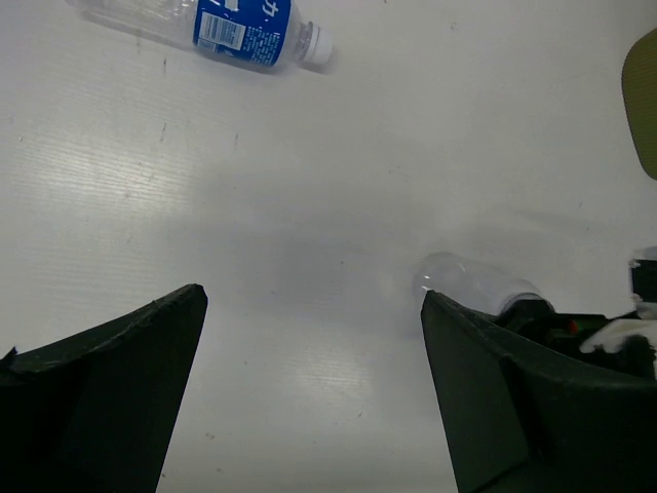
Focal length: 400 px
Query: pixel (222, 230) further than 87 cm from cam
True or false?
Result: False.
Query: What's the depth to pixel (652, 297)? Roughly is fine.
Result: 21 cm.
Query: So how far away from us is pixel (107, 231) in this picture? Roughly is fine.
Result: 35 cm.
Query: Of the two, pixel (185, 76) and pixel (655, 367), which one is farther back?
Result: Pixel (185, 76).
Query: I'd like the distance from the camera to pixel (523, 369). Roughly is fine.
Result: 8 cm.
Query: Between pixel (185, 76) and pixel (222, 230), what's the distance? Roughly is fine.
Result: 14 cm.
Query: Distance, pixel (655, 367) to pixel (107, 231)? Roughly is fine.
Result: 42 cm.
Query: Determine the distance from pixel (652, 297) to pixel (113, 113). Roughly is fine.
Result: 41 cm.
